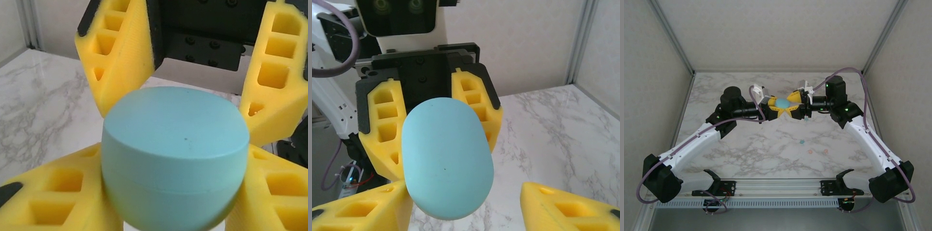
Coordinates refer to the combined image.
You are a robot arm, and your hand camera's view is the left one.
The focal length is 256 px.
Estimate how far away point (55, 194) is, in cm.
5.6
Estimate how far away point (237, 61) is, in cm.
16.2
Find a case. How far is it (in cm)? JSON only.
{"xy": [176, 152], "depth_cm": 5.2}
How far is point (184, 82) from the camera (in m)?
0.79
